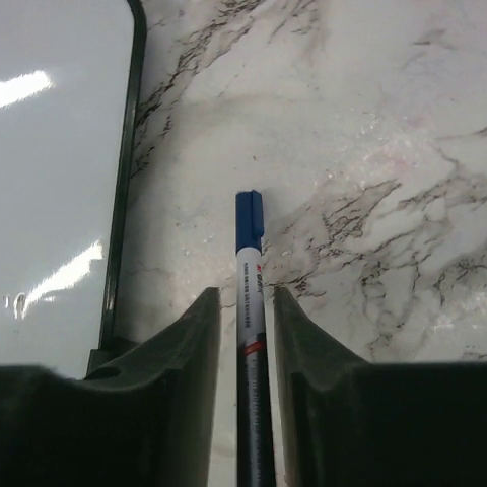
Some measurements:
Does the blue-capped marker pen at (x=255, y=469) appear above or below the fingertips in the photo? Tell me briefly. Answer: In the photo, the blue-capped marker pen at (x=255, y=469) is below the fingertips.
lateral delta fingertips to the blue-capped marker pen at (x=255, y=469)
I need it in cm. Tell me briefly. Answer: For the blue-capped marker pen at (x=255, y=469): 0.3 cm right.
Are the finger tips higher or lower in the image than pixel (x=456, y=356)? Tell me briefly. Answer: In the image, the finger tips appear higher than pixel (x=456, y=356).
